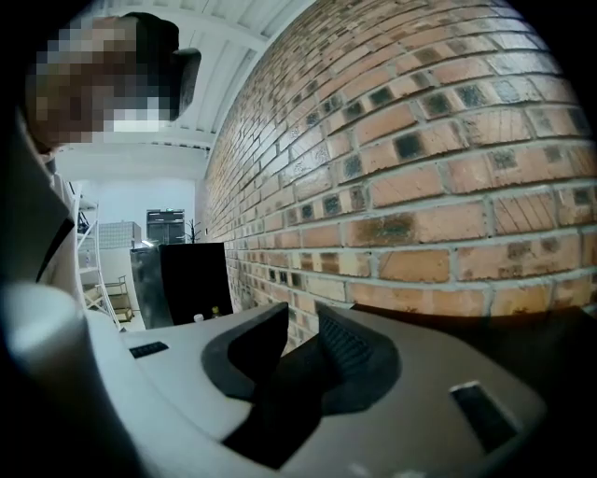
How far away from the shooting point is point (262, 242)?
20.89 inches

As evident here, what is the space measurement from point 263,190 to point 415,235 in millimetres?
481

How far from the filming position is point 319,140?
0.298 metres

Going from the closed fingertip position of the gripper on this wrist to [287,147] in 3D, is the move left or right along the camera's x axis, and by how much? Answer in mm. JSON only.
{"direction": "left", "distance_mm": 30}

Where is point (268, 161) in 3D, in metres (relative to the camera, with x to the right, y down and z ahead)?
(-0.116, -0.266, 0.475)

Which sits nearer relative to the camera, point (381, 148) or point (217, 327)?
point (217, 327)

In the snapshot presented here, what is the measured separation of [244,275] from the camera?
28.28 inches

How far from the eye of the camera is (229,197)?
876 millimetres

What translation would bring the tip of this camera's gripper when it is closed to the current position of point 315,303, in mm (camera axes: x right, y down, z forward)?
(48, 126, 233)

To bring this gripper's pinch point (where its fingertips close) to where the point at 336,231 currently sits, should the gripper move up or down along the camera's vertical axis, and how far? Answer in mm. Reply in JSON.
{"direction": "up", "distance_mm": 58}

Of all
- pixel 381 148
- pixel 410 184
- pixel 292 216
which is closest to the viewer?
pixel 410 184

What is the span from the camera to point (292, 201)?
0.384 meters

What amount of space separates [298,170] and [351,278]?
299mm

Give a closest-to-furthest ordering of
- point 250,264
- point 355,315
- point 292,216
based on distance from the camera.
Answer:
1. point 355,315
2. point 292,216
3. point 250,264

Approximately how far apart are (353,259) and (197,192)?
3.320 m

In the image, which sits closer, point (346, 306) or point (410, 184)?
point (410, 184)

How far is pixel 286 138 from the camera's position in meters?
0.388

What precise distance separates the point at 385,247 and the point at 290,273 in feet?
0.907

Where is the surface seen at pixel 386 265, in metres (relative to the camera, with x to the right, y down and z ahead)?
(0.147, 0.053, 0.212)

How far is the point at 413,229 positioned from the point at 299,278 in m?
0.295

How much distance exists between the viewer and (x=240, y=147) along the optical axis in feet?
2.332

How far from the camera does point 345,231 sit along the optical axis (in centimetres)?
26.9

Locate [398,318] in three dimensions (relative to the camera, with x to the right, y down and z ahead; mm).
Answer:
(147, 125, 164)

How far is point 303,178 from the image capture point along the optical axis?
1.137 ft

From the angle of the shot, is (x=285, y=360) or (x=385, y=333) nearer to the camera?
(x=385, y=333)

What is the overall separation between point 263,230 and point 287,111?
42.8cm

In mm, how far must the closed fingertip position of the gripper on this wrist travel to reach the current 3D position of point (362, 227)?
194
